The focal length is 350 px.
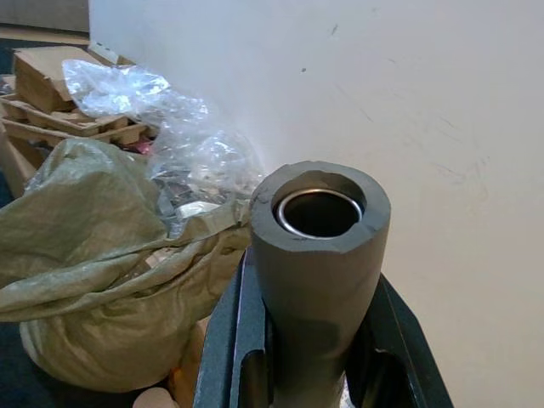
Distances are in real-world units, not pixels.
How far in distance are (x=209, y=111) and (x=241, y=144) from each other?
15.6cm

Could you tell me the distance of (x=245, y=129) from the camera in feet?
2.925

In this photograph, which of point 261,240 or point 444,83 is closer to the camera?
point 261,240

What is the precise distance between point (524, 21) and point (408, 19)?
0.533 feet

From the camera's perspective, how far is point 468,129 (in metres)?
0.537

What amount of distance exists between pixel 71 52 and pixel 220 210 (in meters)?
0.738

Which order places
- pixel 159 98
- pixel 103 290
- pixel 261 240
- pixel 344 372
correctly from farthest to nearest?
pixel 159 98 > pixel 103 290 > pixel 344 372 > pixel 261 240

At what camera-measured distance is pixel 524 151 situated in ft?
1.624

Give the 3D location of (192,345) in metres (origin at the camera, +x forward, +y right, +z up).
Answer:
(0.696, -0.166, -0.291)

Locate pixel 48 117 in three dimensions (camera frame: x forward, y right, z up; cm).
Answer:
(84.8, -56.2, 21.1)

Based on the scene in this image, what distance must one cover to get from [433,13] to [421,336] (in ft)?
1.989

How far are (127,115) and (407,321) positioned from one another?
952 mm

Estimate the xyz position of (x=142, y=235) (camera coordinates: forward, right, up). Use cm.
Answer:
(69.4, -26.7, -6.8)

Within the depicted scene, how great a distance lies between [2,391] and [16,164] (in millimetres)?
536

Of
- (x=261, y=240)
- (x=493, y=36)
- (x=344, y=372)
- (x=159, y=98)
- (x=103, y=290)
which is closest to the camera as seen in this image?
(x=261, y=240)

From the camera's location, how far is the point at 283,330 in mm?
70

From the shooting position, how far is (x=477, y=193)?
54.9cm

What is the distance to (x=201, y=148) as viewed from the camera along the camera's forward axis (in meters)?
0.828

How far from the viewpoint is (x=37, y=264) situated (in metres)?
0.602

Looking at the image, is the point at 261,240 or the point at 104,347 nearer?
the point at 261,240

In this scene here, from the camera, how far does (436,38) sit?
539mm

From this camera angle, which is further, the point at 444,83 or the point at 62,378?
the point at 62,378

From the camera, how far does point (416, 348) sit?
2.62 inches
